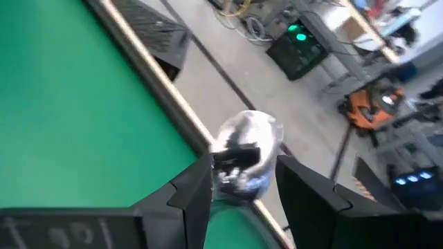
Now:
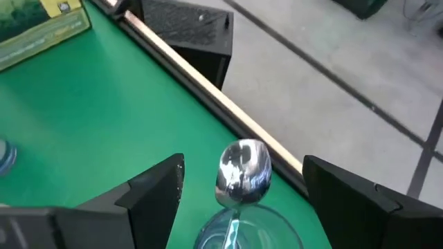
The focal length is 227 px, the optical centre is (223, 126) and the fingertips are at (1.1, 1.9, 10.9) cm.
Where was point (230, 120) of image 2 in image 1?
[182, 119]
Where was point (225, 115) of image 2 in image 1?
[177, 111]
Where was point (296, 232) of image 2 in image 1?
out of view
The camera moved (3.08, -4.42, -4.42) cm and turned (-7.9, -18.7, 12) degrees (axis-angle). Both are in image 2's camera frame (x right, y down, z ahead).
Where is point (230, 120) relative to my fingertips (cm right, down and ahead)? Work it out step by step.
In image 1: (182, 119)
Lens distortion: small
Corrected for the turn = (182, 119) rotated by (7.9, 18.7, -12) degrees = (252, 88)
Disparity in y = 88 - 120 = -32 px
Pixels from centre = 88 - 126 = -38 px
Depth = (focal length * move down - pixels from centre * move ahead) / disparity = (227 * (-4.42) - (-38) * (-4.42)) / (-32) = (-1003.34 - 167.96) / (-32) = -1171.3 / (-32) = 36.6 cm
Right of the camera = (x - centre x) * depth / focal length = (230 - 223) * 36.6 / 227 = 1.1 cm
Down from the camera = (y - centre y) * depth / focal length = (120 - 126) * 36.6 / 227 = -1.0 cm
Offset = (right, down, depth) - fingertips = (1.1, -1.0, 36.6) - (1.1, 1.9, 10.9) = (0.0, -2.9, 25.7) cm
Between the fingers? no
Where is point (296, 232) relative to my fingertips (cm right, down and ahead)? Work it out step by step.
In image 1: out of view, so can't triangulate
Depth: about 32.2 cm
Right of the camera: about 10.5 cm
Down from the camera: about 15.3 cm
Offset = (right, down, depth) - fingertips = (10.5, 15.3, 32.2) - (1.1, 1.9, 10.9) = (9.4, 13.4, 21.3) cm
Between the fingers? no
